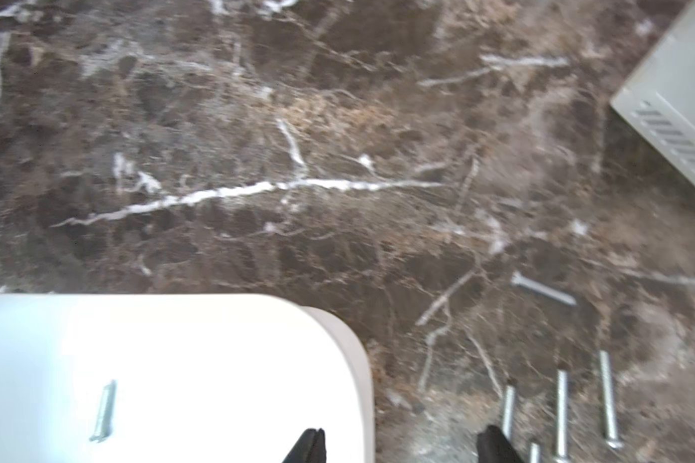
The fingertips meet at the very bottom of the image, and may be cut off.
Measured at the fingertips, my distance to the screw seen at (615, 441) is 5.2 inches.
